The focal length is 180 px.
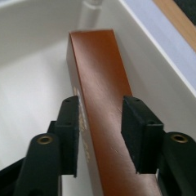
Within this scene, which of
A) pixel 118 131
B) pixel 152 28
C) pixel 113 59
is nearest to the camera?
pixel 118 131

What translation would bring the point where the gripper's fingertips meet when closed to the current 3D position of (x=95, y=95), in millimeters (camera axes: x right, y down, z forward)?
(-4, -9, 51)

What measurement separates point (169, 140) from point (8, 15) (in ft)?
0.542

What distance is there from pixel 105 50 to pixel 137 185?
5.05 inches

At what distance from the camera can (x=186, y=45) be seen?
0.290 metres

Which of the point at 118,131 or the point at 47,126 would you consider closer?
the point at 118,131

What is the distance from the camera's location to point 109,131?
0.516ft

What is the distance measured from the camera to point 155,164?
0.259ft

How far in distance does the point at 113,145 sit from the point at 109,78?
0.206 ft

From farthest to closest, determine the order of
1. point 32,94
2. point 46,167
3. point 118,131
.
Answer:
1. point 32,94
2. point 118,131
3. point 46,167

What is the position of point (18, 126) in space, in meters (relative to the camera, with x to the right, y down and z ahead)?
(-0.089, 0.031, 0.191)

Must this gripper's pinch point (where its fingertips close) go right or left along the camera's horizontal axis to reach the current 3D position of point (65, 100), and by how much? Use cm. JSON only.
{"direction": "left", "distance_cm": 1.9}

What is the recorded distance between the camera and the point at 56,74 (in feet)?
0.728

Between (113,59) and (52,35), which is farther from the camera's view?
(52,35)

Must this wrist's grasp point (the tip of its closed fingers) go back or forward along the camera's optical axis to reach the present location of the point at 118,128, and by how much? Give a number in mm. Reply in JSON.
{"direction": "forward", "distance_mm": 47}

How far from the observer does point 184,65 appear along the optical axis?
27.6cm

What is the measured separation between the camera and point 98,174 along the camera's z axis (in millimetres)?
148

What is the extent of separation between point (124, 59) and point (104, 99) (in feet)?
0.230

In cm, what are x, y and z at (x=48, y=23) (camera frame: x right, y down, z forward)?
(-5.5, -8.3, 19.3)

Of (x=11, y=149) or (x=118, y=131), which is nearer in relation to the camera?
(x=118, y=131)

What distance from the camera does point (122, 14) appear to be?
18.1cm

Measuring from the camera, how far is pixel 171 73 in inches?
6.57

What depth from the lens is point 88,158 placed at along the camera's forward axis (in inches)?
7.00

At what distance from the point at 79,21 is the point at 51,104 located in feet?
0.357

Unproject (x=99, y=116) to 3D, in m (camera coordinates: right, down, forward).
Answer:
(0.001, 0.016, 0.159)

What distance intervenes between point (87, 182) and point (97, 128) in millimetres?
76

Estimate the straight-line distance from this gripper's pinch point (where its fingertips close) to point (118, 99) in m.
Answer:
0.060
